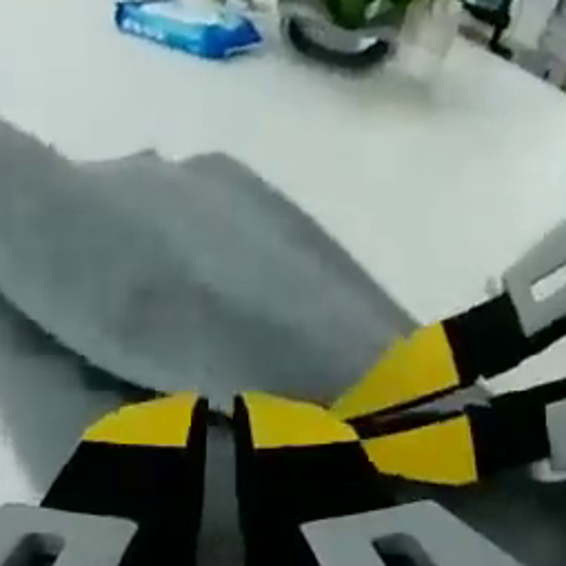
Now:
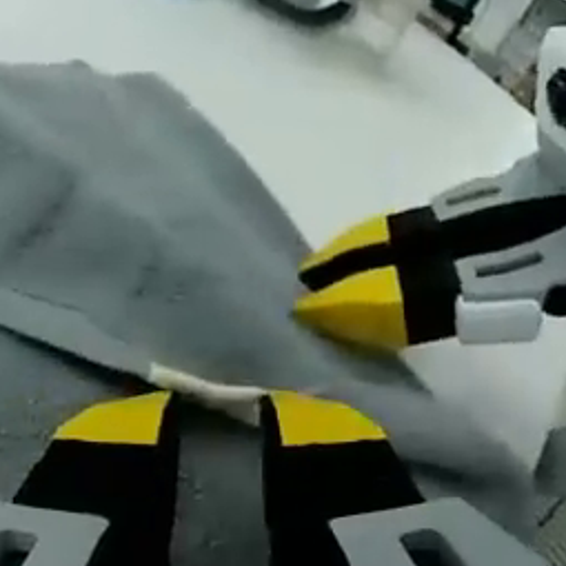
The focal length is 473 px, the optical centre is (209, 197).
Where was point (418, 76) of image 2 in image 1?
[466, 95]
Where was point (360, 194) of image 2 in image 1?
[427, 228]
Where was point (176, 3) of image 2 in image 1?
[225, 70]
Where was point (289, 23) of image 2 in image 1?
[334, 69]
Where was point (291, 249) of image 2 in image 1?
[367, 294]
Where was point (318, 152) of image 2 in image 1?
[382, 194]
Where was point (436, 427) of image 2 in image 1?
hidden
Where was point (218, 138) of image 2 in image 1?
[286, 201]
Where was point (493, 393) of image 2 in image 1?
out of view
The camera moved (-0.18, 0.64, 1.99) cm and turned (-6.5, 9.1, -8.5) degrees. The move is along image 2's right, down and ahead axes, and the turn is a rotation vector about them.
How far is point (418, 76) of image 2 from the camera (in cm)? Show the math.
In image 1: (466, 95)
Lens distortion: too large to triangulate
Depth by eye ≈ 75.5 cm
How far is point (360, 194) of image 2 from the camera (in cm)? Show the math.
In image 1: (427, 228)
Lens distortion: too large to triangulate
Depth by eye ≈ 32.0 cm
